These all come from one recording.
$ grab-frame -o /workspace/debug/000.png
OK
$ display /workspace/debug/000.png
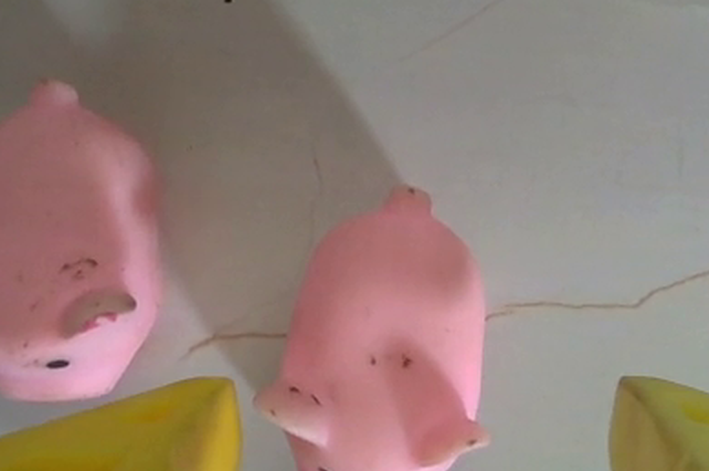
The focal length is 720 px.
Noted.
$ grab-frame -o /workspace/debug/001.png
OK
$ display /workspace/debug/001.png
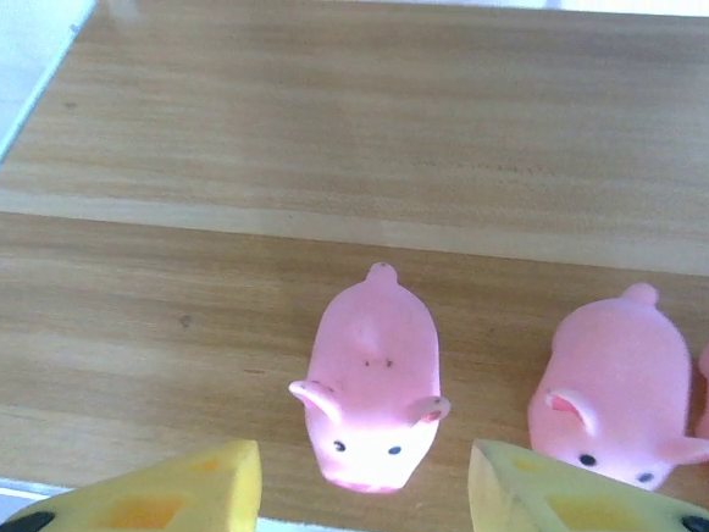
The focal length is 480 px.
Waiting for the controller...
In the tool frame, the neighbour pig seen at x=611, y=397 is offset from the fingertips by 50 mm to the right, 9 mm up and 9 mm forward.
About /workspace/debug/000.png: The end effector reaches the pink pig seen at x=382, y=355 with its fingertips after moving 7 mm to the left, 1 mm up and 10 mm forward.
